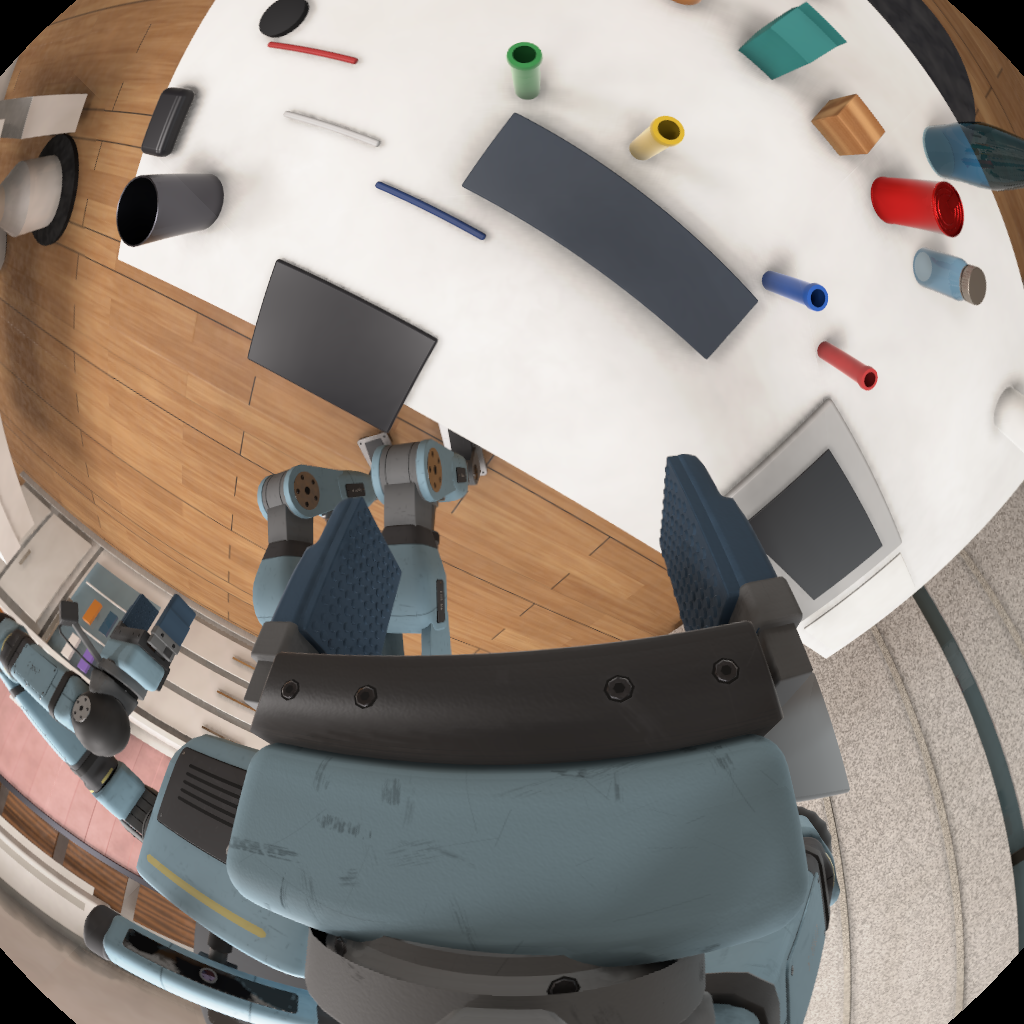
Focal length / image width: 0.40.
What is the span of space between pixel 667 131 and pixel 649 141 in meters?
0.023

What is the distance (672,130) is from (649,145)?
0.025 meters

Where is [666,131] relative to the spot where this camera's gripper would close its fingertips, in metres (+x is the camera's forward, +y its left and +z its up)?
(0.080, -0.126, 0.317)

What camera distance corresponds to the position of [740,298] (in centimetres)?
32.5

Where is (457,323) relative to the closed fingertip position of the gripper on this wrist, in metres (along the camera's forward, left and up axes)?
(0.266, 0.060, 0.204)

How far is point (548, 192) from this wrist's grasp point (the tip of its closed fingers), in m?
0.327

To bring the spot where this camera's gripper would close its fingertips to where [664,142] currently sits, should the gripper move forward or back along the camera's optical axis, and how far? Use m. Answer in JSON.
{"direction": "forward", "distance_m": 0.069}

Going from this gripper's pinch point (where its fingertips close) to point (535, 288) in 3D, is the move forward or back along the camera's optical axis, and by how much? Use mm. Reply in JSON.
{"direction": "forward", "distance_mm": 238}

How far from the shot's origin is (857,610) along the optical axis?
0.675 metres

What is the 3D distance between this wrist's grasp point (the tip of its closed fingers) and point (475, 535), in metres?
1.478

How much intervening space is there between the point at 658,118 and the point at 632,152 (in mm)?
87

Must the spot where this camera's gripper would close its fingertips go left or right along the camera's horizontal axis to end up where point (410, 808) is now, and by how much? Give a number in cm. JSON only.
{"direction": "left", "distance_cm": 1.7}

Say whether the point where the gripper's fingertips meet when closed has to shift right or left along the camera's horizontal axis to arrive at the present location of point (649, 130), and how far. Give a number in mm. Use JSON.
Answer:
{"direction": "right", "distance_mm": 106}

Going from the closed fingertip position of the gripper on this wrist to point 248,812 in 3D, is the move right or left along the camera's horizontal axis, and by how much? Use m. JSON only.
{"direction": "left", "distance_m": 0.047}

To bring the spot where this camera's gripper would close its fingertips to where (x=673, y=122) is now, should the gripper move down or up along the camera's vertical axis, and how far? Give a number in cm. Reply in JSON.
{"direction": "up", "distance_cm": 30.4}

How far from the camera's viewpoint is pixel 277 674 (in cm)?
6.9

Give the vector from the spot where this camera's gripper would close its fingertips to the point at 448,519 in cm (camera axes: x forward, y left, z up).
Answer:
(142.3, 24.8, -2.6)

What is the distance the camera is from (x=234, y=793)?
14.53 inches

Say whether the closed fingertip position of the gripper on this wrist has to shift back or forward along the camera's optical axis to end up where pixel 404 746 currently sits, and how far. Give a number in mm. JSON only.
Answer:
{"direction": "back", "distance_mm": 76}

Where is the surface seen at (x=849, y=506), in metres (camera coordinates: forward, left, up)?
(0.487, -0.536, 0.009)
